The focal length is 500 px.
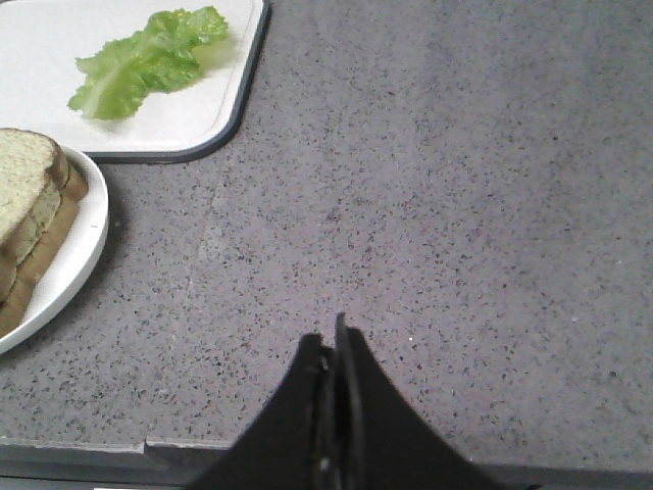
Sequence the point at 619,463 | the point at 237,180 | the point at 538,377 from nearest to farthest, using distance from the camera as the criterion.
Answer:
the point at 619,463 < the point at 538,377 < the point at 237,180

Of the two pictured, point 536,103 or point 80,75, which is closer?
point 536,103

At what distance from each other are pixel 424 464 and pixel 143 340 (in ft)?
0.83

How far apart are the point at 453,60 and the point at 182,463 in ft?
1.16

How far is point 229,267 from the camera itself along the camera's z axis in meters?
0.31

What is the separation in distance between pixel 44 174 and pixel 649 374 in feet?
1.18

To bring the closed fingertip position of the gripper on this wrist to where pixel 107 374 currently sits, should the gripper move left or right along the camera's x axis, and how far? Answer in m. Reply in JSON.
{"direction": "left", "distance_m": 0.121}

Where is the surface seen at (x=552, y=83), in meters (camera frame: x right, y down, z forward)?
(0.176, -0.115, 0.388)

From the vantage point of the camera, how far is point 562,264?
29.1 cm

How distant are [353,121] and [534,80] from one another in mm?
145

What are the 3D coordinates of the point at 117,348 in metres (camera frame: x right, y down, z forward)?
(-0.116, 0.065, 0.286)

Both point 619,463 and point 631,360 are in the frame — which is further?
point 631,360

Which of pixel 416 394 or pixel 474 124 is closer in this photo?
pixel 416 394

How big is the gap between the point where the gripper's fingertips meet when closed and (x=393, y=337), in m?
0.16

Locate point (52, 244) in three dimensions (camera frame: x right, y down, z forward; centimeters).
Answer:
(-16.9, 0.7, 31.7)

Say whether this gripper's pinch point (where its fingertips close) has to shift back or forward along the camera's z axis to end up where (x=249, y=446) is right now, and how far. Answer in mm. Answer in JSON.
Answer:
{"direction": "back", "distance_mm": 45}

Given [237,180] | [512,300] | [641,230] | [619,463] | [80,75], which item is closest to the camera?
[619,463]

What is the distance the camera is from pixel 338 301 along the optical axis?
29.0 cm

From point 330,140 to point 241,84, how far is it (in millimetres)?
98

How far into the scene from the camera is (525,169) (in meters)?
0.34

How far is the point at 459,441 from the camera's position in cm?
23.9

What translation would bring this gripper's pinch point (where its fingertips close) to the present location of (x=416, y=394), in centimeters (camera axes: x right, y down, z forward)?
(4.4, 4.9, 13.8)

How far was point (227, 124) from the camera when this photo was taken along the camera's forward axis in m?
0.38

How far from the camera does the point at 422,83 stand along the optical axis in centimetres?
40.4

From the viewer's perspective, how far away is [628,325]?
0.27 meters

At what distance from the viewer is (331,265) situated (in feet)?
1.00

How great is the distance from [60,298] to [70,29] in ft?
1.08
